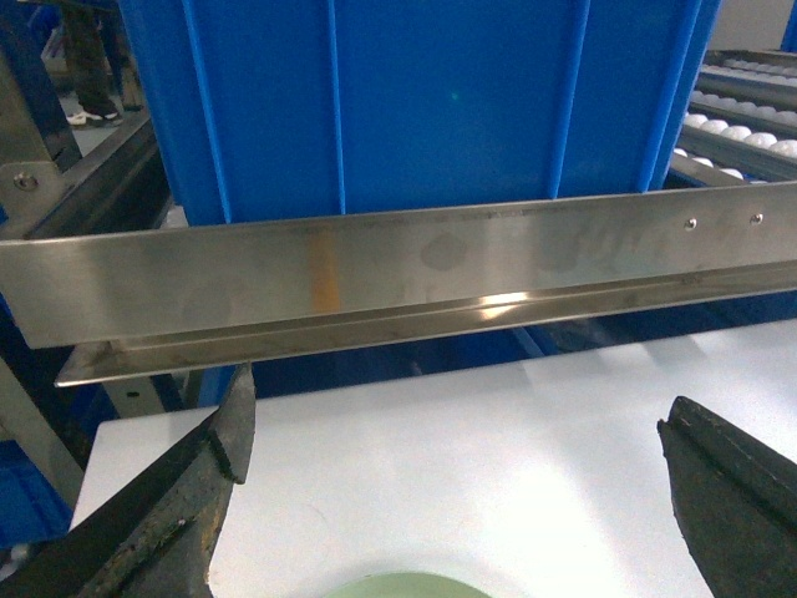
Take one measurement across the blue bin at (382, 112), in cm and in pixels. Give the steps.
Real size ~ 31.3 cm
Endpoints: (152, 112), (683, 112)
Size in pixels = 683 - 152 = 531 px
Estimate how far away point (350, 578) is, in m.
0.309
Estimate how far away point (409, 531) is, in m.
0.334
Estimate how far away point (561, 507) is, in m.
0.351
